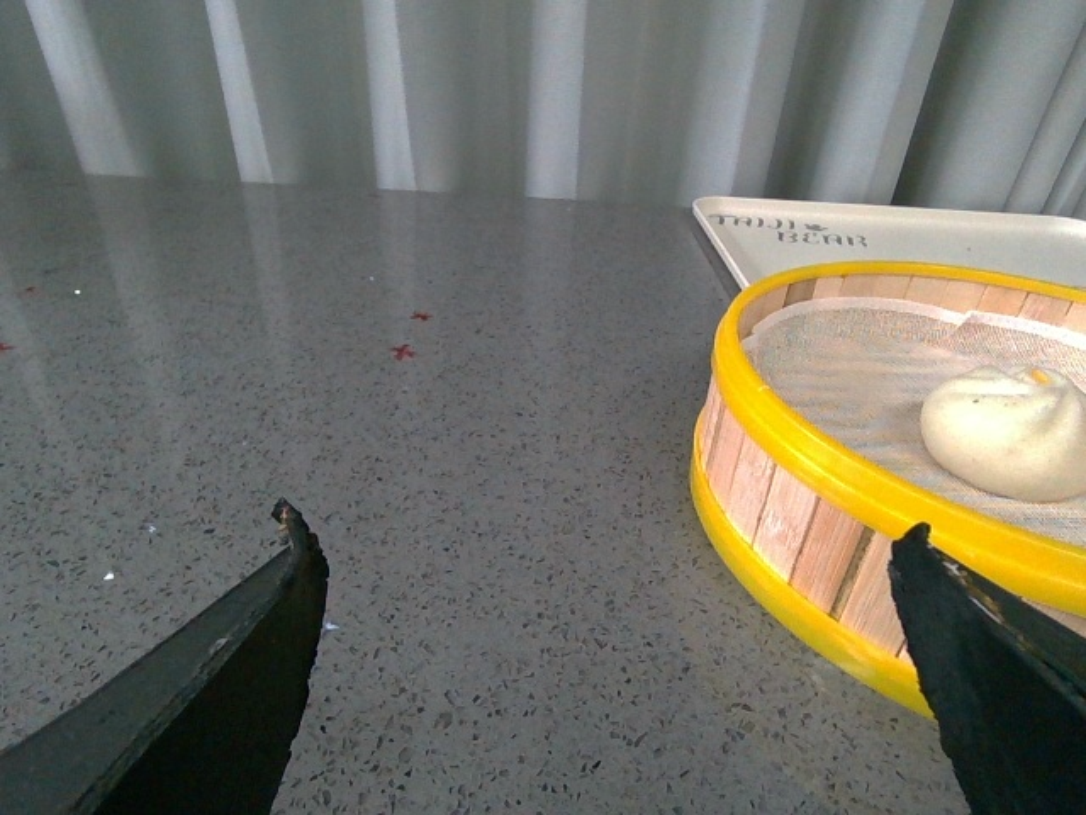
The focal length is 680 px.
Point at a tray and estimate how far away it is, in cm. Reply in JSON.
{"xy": [764, 236], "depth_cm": 60.2}
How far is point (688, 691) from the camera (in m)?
0.20
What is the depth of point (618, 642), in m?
0.21
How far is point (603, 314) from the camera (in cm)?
43.6
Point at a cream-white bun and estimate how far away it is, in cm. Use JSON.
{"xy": [1005, 432], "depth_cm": 23.6}
